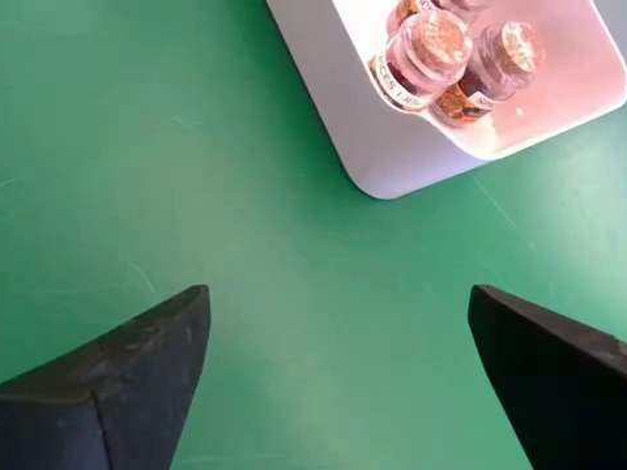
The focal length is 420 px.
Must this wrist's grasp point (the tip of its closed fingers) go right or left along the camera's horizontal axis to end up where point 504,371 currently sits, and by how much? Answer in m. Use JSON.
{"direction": "right", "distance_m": 0.033}

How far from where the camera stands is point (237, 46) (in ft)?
0.764

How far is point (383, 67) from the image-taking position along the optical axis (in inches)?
8.79

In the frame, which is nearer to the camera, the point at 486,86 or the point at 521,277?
the point at 486,86

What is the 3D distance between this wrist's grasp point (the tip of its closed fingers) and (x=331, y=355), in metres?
0.112

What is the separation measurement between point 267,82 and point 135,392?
0.200 m

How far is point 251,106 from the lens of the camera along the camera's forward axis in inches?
8.97

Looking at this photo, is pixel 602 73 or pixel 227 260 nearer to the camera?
pixel 227 260

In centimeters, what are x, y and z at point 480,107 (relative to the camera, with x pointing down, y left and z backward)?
(-7.5, -9.8, -25.0)

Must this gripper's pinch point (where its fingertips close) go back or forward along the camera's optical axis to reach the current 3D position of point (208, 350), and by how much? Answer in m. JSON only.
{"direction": "forward", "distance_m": 0.081}

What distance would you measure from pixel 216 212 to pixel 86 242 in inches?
2.30

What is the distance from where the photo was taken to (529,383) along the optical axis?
0.278 ft

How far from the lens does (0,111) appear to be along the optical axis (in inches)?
7.08

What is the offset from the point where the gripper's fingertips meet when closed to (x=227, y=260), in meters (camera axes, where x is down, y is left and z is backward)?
(-0.007, 0.050, -0.094)

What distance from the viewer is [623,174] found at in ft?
1.132

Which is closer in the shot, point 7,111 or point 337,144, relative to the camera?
point 7,111

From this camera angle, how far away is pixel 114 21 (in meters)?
0.209

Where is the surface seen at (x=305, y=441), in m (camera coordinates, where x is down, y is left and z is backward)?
(0.097, 0.004, -0.198)

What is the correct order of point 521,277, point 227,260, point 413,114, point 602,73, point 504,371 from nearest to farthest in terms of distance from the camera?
point 504,371 < point 413,114 < point 227,260 < point 602,73 < point 521,277

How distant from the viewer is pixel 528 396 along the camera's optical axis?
0.280 feet

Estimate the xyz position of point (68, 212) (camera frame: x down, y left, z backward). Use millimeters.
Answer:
(-10, 106, -181)

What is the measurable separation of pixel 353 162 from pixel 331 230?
0.127 feet

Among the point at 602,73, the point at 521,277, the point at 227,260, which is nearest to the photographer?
the point at 227,260

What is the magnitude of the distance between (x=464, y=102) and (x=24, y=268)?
24.1 cm

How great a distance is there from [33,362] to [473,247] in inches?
9.34

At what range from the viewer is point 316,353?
210mm

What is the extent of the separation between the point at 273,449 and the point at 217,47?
0.205m
